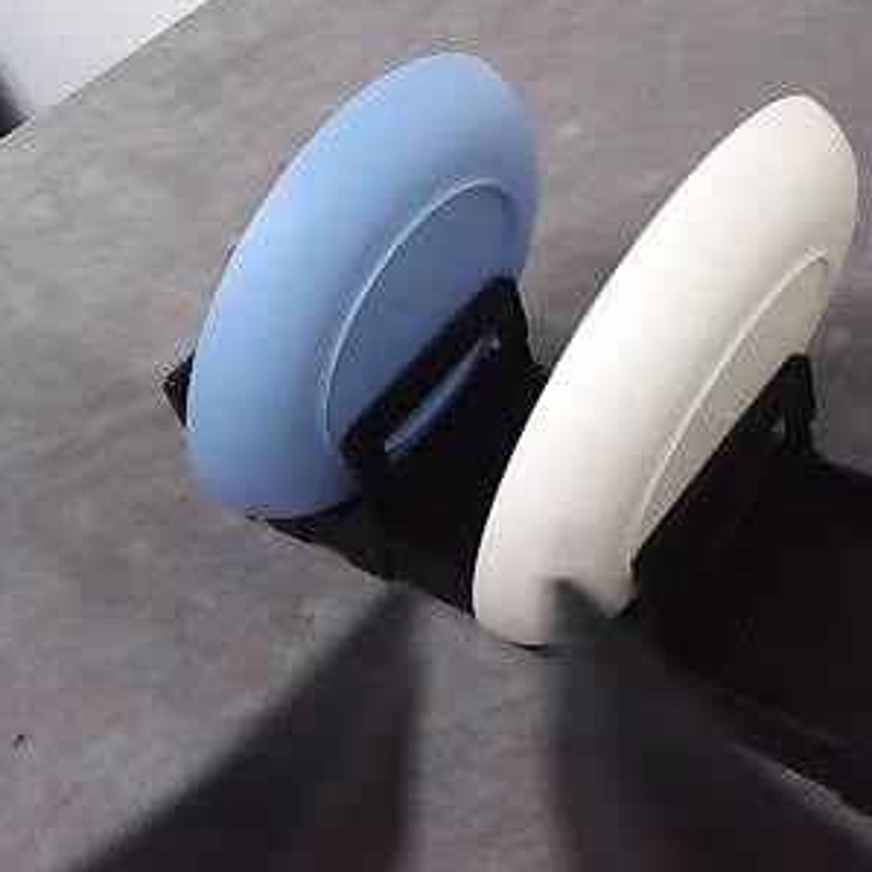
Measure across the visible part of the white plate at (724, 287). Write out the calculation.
Physical span ≈ 18.5 cm
Opposite edges: (485, 628), (835, 129)
Span in pixels = √((835 − 485)² + (628 − 129)²) = 610 px
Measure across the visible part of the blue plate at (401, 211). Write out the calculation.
Physical span ≈ 18.5 cm
Opposite edges: (204, 482), (506, 84)
Span in pixels = √((506 − 204)² + (482 − 84)²) = 500 px
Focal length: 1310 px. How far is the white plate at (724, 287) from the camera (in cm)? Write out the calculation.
Depth = focal length × physical span ÷ span in pixels = 1310 × 18.5 ÷ 610 = 39.7 cm
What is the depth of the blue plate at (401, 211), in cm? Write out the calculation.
Depth = focal length × physical span ÷ span in pixels = 1310 × 18.5 ÷ 500 = 48.5 cm
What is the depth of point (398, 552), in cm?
52.3
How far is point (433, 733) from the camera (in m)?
0.477
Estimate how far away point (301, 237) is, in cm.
43.3
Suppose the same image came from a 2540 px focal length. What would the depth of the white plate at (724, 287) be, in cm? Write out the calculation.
Depth = focal length × physical span ÷ span in pixels = 2540 × 18.5 ÷ 610 = 77.0 cm
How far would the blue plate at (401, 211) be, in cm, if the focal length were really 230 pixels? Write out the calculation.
Depth = focal length × physical span ÷ span in pixels = 230 × 18.5 ÷ 500 = 8.5 cm
